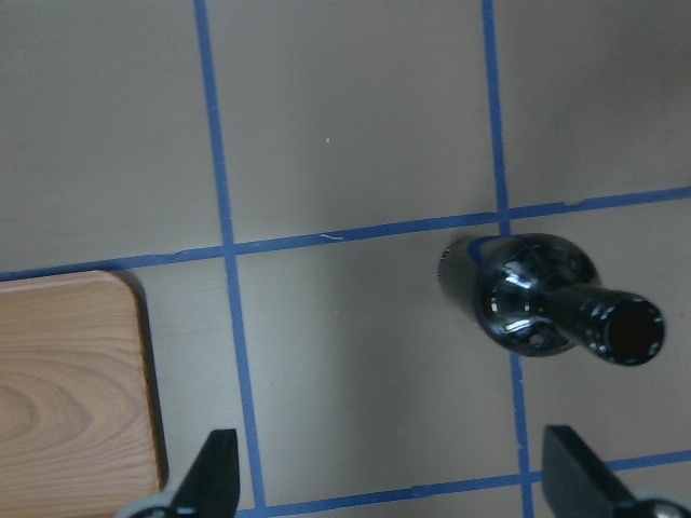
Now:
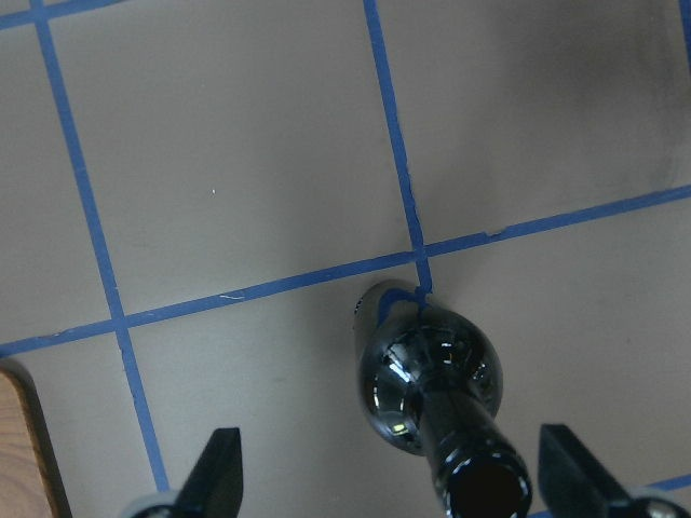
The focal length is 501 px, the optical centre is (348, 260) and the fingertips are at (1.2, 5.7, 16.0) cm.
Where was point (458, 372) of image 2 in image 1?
[573, 273]
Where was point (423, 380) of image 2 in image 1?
[542, 283]
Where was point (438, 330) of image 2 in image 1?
[549, 248]
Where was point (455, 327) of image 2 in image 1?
[563, 246]
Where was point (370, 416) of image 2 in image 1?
[486, 321]
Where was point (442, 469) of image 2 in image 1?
[590, 322]
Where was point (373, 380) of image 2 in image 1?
[490, 293]
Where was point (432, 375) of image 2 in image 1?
[550, 277]
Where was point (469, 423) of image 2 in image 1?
[600, 293]
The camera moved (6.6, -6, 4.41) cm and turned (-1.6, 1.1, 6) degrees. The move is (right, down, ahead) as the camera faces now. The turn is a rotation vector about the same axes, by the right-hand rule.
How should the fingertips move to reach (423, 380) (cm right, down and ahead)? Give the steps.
In image 1: (542, 283)
Lens distortion: small
Corrected for the turn = (542, 283) rotated by (1.6, -1.1, -6) degrees = (532, 249)
Shift in y = 249 - 380 = -131 px
Pixels from centre = 249 - 260 = -11 px
Depth = (focal length * move down - pixels from centre * move ahead) / shift = (501 * (-6) - (-11) * 4.41) / (-131) = (-3006 - (-48.51)) / (-131) = -2957.49 / (-131) = 22.6 cm
Right of the camera = (x - centre x) * depth / focal length = (423 - 348) * 22.6 / 501 = 3.4 cm
Down from the camera = (y - centre y) * depth / focal length = (380 - 260) * 22.6 / 501 = 5.4 cm
From the fingertips = (right, down, depth) - fingertips = (3.4, 5.4, 22.6) - (1.2, 5.7, 16.0) = (2.2, -0.3, 6.6) cm
Would the fingertips close on that exact spot? no
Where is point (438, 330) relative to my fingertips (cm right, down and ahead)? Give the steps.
In image 1: (549, 248)
Lens distortion: small
Corrected for the turn = (549, 248) rotated by (1.6, -1.1, -6) degrees = (535, 214)
Shift in y = 214 - 330 = -116 px
Pixels from centre = 214 - 260 = -46 px
Depth = (focal length * move down - pixels from centre * move ahead) / shift = (501 * (-6) - (-46) * 4.41) / (-116) = (-3006 - (-202.86)) / (-116) = -2803.14 / (-116) = 24.2 cm
Right of the camera = (x - centre x) * depth / focal length = (438 - 348) * 24.2 / 501 = 4.3 cm
Down from the camera = (y - centre y) * depth / focal length = (330 - 260) * 24.2 / 501 = 3.4 cm
From the fingertips = (right, down, depth) - fingertips = (4.3, 3.4, 24.2) - (1.2, 5.7, 16.0) = (3.1, -2.3, 8.2) cm
Would the fingertips close on that exact spot? no
